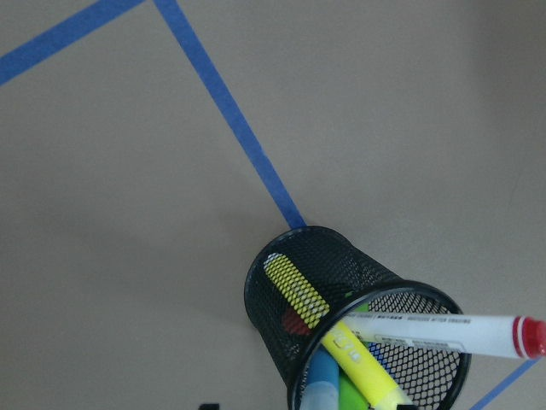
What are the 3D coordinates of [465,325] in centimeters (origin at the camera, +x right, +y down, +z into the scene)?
(7.9, 5.0, 16.1)

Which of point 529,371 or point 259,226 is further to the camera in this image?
point 529,371

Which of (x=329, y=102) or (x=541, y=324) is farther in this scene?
(x=329, y=102)

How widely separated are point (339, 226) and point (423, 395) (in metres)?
0.11

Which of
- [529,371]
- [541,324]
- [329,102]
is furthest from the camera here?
[529,371]

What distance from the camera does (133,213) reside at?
217 mm

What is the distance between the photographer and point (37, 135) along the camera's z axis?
0.20 m

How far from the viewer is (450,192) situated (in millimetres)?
279

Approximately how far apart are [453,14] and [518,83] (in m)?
0.07

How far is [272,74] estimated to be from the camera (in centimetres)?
22.2

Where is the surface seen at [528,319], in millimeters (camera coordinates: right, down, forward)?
(96, 44, 148)

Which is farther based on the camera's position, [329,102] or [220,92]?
[329,102]

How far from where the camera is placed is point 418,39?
0.805ft

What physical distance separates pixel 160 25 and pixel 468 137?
0.21m

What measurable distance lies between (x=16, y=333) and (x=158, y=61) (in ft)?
0.54

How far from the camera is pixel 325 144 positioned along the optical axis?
242 millimetres

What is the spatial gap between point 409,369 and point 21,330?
0.694ft

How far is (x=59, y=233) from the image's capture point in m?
0.21

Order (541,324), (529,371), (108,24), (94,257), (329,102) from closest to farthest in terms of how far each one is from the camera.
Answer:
(541,324)
(108,24)
(94,257)
(329,102)
(529,371)

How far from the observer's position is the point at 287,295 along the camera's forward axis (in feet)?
0.71

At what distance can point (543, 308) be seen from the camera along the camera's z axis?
13.29 inches

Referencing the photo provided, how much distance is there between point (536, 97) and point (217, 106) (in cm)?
23.2

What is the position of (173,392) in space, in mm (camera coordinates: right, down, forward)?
(-63, 119, 249)
